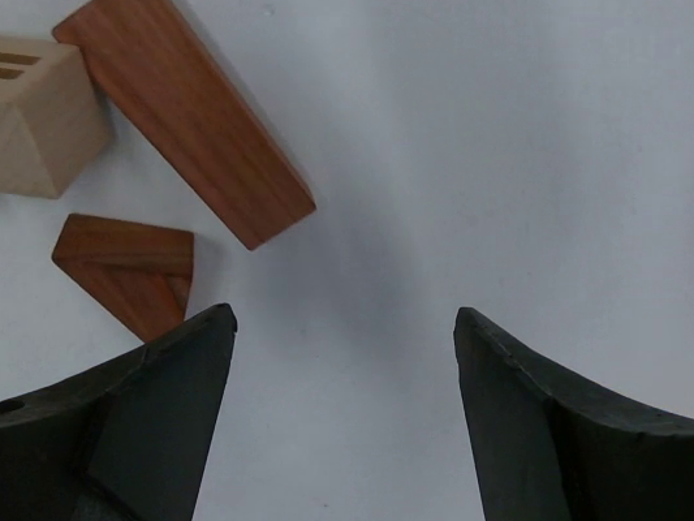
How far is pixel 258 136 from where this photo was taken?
6.52 inches

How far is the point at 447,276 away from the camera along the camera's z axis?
9.26 inches

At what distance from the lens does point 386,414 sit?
282mm

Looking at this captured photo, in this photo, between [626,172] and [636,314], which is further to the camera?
[636,314]

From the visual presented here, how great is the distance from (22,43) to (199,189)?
0.062 meters

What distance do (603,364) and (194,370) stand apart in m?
0.269

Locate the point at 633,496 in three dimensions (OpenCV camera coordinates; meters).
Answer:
(0.031, 0.025, 0.054)

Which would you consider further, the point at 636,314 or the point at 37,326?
the point at 636,314

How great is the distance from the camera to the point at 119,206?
18.2cm

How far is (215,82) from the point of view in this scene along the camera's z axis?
0.506 feet

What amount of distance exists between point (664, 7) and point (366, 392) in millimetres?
213

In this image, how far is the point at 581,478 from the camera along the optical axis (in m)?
0.062

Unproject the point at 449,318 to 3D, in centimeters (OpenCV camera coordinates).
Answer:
(5.1, 2.8, 25.1)

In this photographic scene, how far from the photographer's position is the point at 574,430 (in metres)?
0.064

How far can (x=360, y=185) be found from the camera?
0.199 meters

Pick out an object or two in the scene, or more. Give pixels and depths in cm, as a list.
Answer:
- reddish-brown bar [181, 100]: 15.4 cm
- wedge [130, 262]: 16.7 cm

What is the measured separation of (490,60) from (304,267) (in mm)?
108
